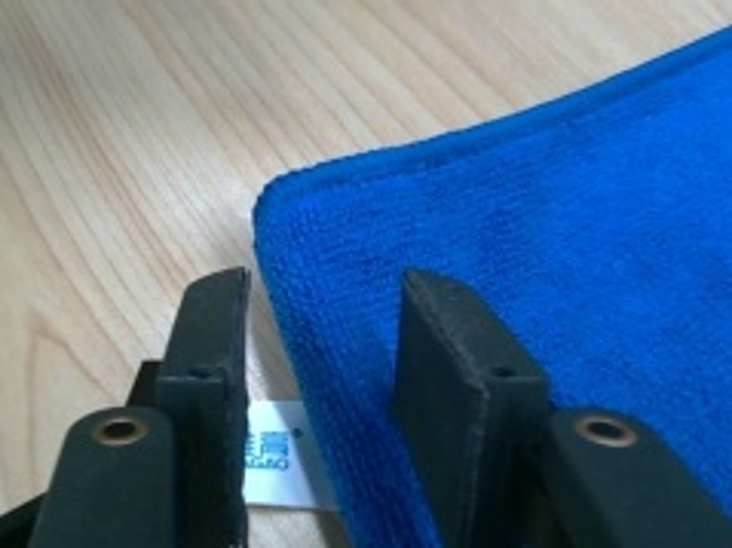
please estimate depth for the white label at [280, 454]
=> 0.113 m
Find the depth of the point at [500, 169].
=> 0.169 m
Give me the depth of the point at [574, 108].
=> 0.186 m
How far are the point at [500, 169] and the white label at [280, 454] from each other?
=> 0.092 m
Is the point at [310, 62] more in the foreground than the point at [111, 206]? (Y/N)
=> N
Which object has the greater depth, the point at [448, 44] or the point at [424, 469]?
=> The point at [448, 44]
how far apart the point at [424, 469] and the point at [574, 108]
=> 0.127 m
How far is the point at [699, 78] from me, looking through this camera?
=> 0.200 m
